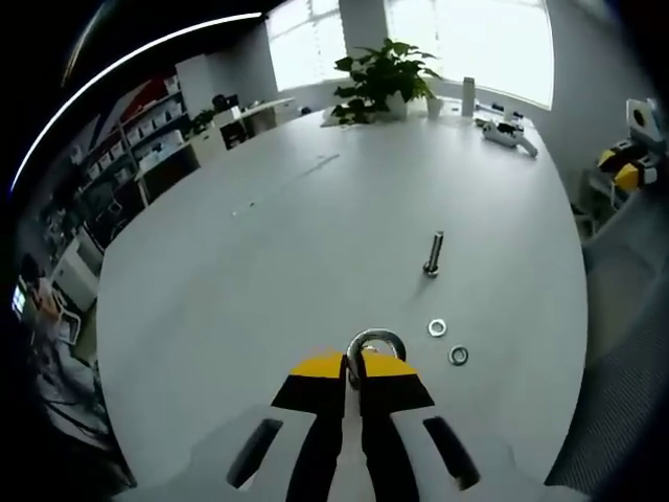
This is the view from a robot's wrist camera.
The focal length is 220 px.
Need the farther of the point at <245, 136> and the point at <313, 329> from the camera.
The point at <245, 136>.
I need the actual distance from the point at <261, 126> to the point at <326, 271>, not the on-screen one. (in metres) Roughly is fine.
3.7 m.
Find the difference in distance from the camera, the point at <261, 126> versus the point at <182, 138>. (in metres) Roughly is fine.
0.8 m.
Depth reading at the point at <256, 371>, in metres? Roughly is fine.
0.2 m.
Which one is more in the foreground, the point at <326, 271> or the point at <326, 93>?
The point at <326, 271>.
